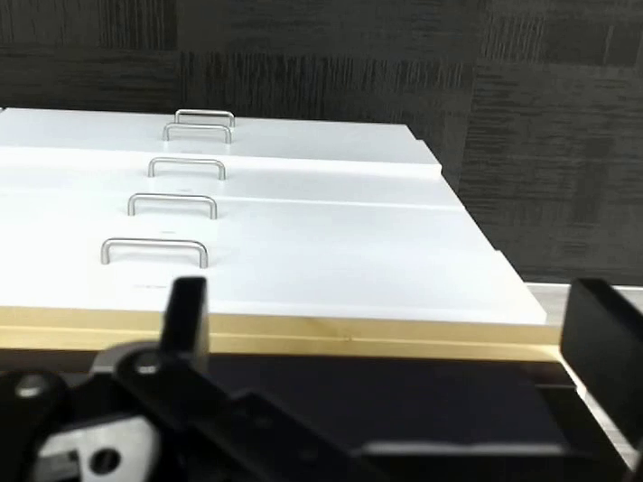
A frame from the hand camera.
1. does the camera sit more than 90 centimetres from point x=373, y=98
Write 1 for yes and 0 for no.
1
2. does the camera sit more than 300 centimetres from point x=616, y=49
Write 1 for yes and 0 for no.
0
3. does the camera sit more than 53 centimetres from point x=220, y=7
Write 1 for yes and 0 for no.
1
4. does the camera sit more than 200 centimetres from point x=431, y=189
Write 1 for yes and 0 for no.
0
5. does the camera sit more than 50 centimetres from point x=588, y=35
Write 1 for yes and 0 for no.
1
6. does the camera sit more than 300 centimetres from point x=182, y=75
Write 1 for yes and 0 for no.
0
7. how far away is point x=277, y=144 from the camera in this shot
109 centimetres
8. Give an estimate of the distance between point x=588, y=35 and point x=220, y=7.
71 centimetres
